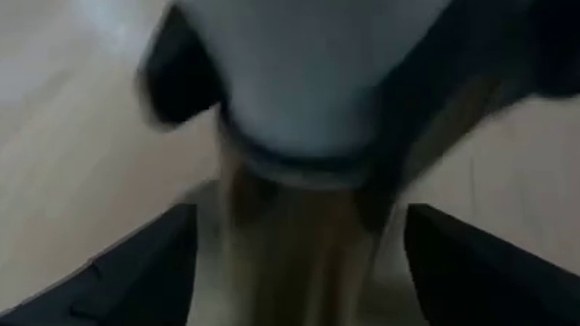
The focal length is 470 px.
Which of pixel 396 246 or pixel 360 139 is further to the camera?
pixel 396 246

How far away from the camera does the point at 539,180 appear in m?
0.207

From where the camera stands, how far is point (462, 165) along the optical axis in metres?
0.210

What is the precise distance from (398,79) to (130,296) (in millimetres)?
50

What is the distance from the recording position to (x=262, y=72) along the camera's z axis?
6.7 centimetres

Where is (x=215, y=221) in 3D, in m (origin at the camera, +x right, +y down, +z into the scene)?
(-0.029, 0.023, 0.184)

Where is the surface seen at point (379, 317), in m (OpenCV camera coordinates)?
(0.029, 0.050, 0.158)

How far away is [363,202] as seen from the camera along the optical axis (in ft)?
0.277

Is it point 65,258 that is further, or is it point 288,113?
point 65,258

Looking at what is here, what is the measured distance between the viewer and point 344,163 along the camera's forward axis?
79 mm

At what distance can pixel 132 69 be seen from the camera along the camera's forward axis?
0.255 m

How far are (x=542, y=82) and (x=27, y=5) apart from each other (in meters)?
0.324

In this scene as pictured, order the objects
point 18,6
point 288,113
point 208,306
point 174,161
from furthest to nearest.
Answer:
1. point 18,6
2. point 174,161
3. point 208,306
4. point 288,113

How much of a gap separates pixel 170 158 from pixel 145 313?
14.3 centimetres

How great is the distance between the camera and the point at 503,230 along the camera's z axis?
0.185 metres

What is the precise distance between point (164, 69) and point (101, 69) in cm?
20.0

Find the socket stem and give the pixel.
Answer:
(285,258)

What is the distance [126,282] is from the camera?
0.067 m
